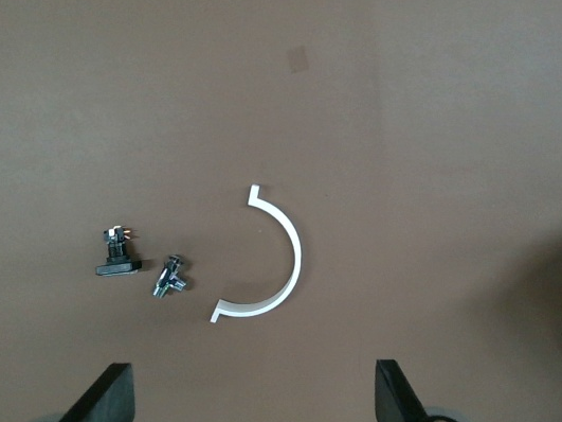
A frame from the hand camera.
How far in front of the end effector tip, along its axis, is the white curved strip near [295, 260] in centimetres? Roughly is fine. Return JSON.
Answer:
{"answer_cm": 38}
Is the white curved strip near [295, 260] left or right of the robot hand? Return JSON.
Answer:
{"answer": "right"}
